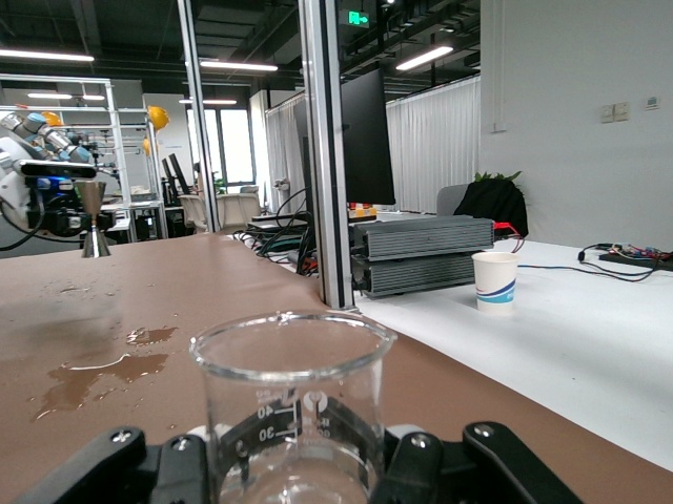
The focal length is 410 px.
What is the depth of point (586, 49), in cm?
321.0
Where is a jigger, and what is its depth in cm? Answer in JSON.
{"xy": [89, 189], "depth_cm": 61.6}
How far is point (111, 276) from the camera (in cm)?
100.3
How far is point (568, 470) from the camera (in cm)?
28.3
